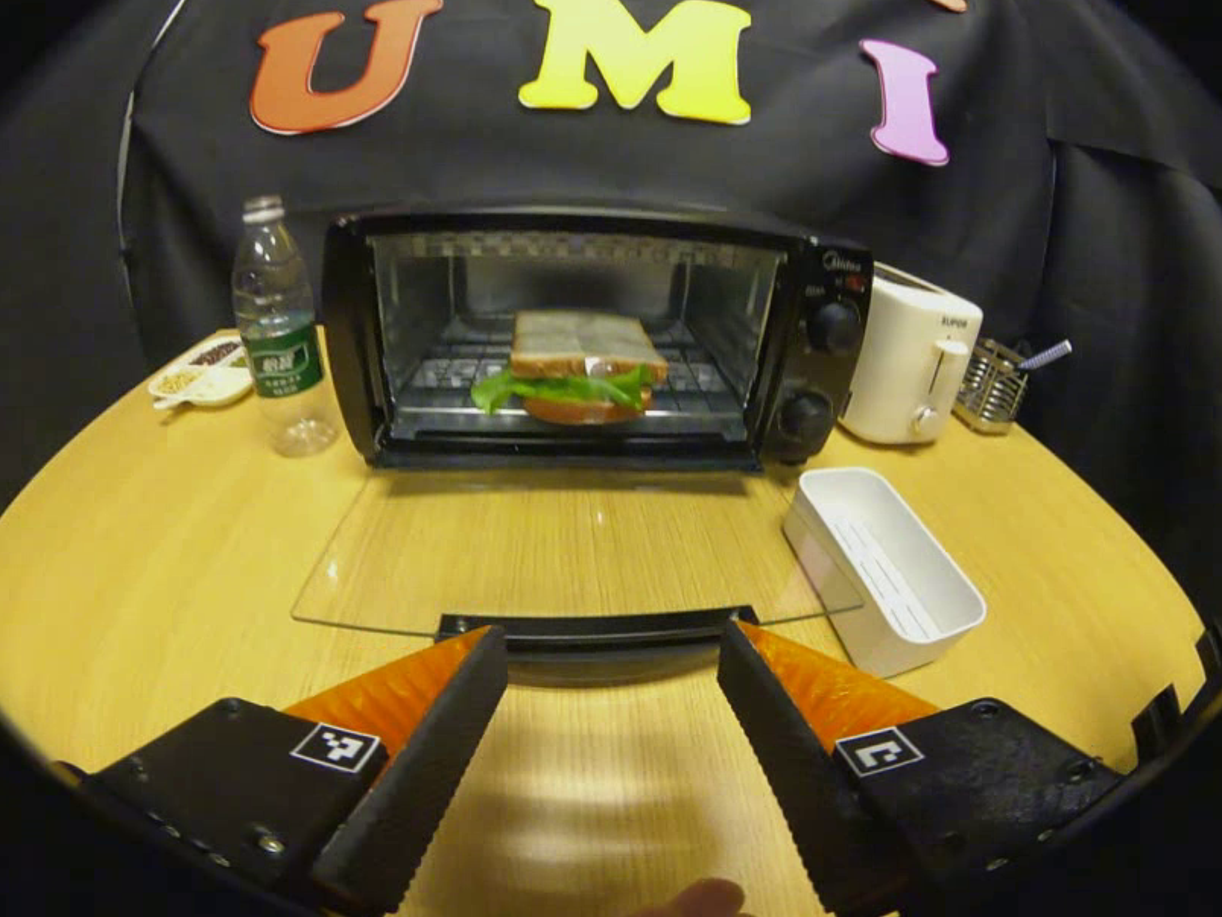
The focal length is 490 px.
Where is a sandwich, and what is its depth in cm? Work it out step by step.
Location: (585, 370)
Edges: (505, 367), (667, 367)
Size in the image = 667 − 505 = 162 px
Actual size ≈ 10.1 cm
Distance = focal length × actual size / size in the image = 490 × 10.1 / 162 = 30.5 cm
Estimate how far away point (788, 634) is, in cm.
22.3
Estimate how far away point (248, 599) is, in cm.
20.0
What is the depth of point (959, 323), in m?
0.324
